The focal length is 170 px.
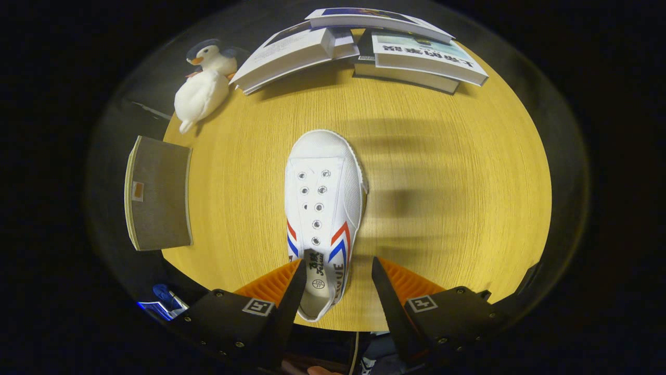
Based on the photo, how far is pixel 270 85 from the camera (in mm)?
248

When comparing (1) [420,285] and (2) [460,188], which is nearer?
(1) [420,285]

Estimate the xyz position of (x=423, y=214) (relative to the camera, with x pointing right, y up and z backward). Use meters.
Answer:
(0.097, -0.027, -0.177)

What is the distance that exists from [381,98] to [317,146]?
4.81 inches

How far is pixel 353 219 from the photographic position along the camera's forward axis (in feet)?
0.55

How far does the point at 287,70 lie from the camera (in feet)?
0.55

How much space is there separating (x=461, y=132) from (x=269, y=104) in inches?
11.98

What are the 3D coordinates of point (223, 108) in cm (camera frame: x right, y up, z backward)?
(-27.3, 23.3, -28.6)

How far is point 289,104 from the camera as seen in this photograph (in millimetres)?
232

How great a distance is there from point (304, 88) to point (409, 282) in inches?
12.57

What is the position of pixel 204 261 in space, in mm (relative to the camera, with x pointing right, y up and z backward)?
(-320, -183, -281)

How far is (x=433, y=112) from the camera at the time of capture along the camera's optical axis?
0.17 meters

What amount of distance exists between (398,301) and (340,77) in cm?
31.4

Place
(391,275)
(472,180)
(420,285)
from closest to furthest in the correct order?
(420,285) → (391,275) → (472,180)

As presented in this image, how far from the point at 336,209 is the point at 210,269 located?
36.6cm

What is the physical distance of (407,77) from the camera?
0.18 meters

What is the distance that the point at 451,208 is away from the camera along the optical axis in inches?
6.58

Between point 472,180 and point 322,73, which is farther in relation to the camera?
point 322,73

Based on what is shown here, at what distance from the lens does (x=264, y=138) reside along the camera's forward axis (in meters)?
0.24

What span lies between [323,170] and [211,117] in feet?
1.25

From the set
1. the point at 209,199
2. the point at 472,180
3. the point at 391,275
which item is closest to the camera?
the point at 391,275

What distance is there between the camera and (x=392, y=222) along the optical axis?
0.614 ft

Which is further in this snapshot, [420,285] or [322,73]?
[322,73]
